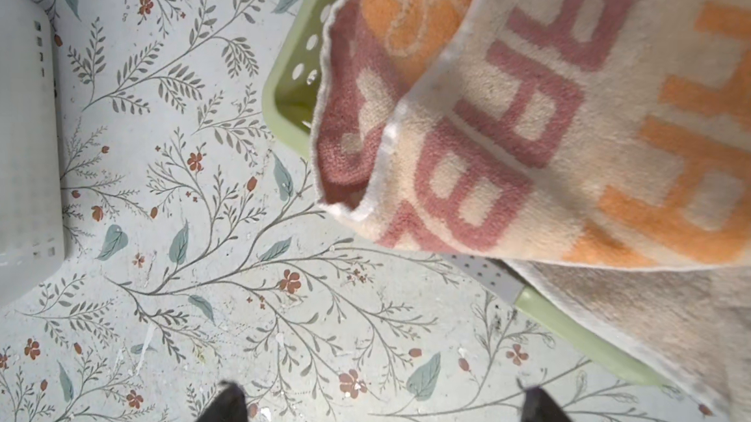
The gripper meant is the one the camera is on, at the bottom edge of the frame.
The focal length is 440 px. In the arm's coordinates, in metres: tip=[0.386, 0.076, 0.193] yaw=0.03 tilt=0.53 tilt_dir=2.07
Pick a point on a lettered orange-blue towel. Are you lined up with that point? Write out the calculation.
Lettered orange-blue towel: pixel (661, 105)
Going straight down, the gripper lands at: (455, 248)
Error right in the picture ≈ 0.080 m
Error up in the picture ≈ 0.069 m
Picture right, in the arm's axes = (cos(yaw), sin(yaw)) = (cos(0.03), sin(0.03)) = (1.000, 0.030)
Picture up, in the arm's axes = (-sin(yaw), cos(yaw)) = (-0.030, 1.000)
Move = error right · picture right + error up · picture up = 0.080 · (1.000, 0.030) + 0.069 · (-0.030, 1.000) = (0.078, 0.071) m
Target = tip + move = (0.386, 0.076) + (0.078, 0.071) = (0.464, 0.147) m
Length of the move = √(0.078² + 0.071²) = 0.105 m
Lined up (within 0.02 m)? 0.105 ≥ 0.02, so no
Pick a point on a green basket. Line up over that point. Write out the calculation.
Green basket: pixel (303, 65)
Going straight down, the gripper lands at: (455, 248)
Error right in the picture ≈ -0.066 m
Error up in the picture ≈ 0.095 m
Picture right, in the arm's axes = (cos(yaw), sin(yaw)) = (cos(0.03), sin(0.03)) = (1.000, 0.030)
Picture up, in the arm's axes = (-sin(yaw), cos(yaw)) = (-0.030, 1.000)
Move = error right · picture right + error up · picture up = -0.066 · (1.000, 0.030) + 0.095 · (-0.030, 1.000) = (-0.069, 0.093) m
Target = tip + move = (0.386, 0.076) + (-0.069, 0.093) = (0.317, 0.169) m
Length of the move = √((-0.069)² + 0.093²) = 0.116 m
Lined up before moving (within 0.02 m)? 0.116 ≥ 0.02, so no
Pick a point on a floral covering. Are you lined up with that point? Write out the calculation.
Floral covering: pixel (188, 255)
Going straight down, the gripper lands at: (455, 248)
Error right in the picture ≈ -0.193 m
Error up in the picture ≈ -0.012 m
Picture right, in the arm's axes = (cos(yaw), sin(yaw)) = (cos(0.03), sin(0.03)) = (1.000, 0.030)
Picture up, in the arm's axes = (-sin(yaw), cos(yaw)) = (-0.030, 1.000)
Move = error right · picture right + error up · picture up = -0.193 · (1.000, 0.030) + (-0.012) · (-0.030, 1.000) = (-0.193, -0.018) m
Target = tip + move = (0.386, 0.076) + (-0.193, -0.018) = (0.193, 0.058) m
Length of the move = √((-0.193)² + (-0.018)²) = 0.194 m
Lined up (within 0.02 m)? 0.194 ≥ 0.02, so no
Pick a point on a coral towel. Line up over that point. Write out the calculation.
Coral towel: pixel (347, 99)
Going straight down, the gripper lands at: (455, 248)
Error right in the picture ≈ -0.039 m
Error up in the picture ≈ 0.077 m
Picture right, in the arm's axes = (cos(yaw), sin(yaw)) = (cos(0.03), sin(0.03)) = (1.000, 0.030)
Picture up, in the arm's axes = (-sin(yaw), cos(yaw)) = (-0.030, 1.000)
Move = error right · picture right + error up · picture up = -0.039 · (1.000, 0.030) + 0.077 · (-0.030, 1.000) = (-0.041, 0.076) m
Target = tip + move = (0.386, 0.076) + (-0.041, 0.076) = (0.345, 0.152) m
Length of the move = √((-0.041)² + 0.076²) = 0.086 m
Lined up before moving (within 0.02 m)? 0.086 ≥ 0.02, so no
